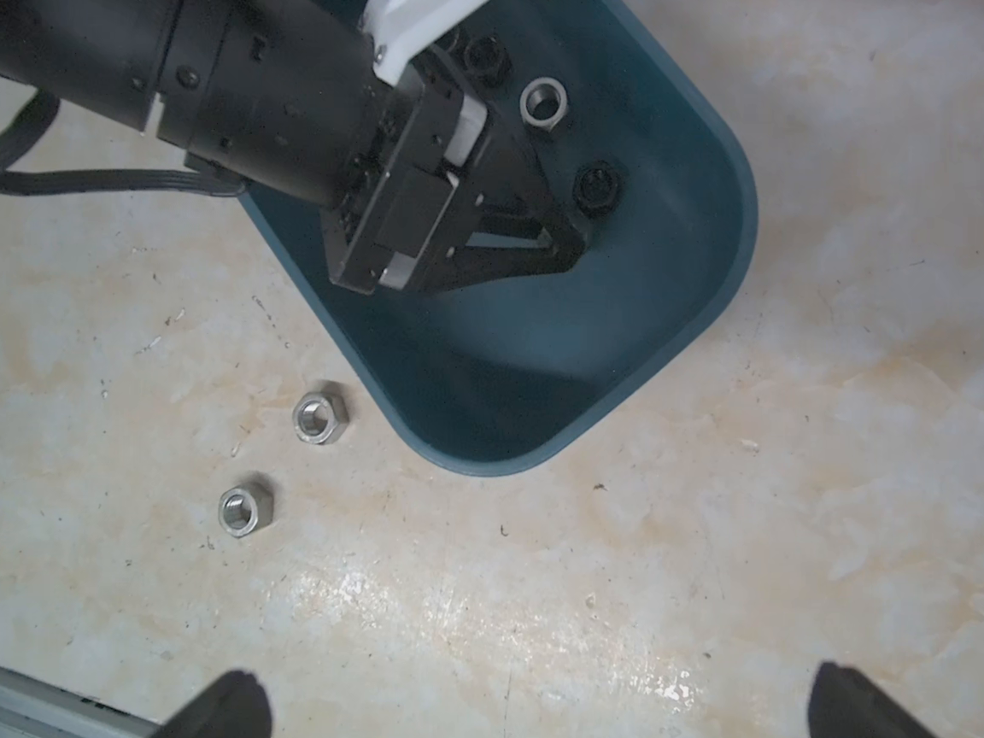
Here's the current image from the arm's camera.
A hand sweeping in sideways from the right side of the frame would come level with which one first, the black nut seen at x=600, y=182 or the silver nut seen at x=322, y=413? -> the black nut
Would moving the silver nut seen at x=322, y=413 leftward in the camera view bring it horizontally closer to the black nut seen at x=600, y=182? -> no
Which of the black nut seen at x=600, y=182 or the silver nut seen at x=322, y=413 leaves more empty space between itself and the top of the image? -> the silver nut
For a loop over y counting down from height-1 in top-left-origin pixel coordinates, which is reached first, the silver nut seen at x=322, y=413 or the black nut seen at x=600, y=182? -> the silver nut
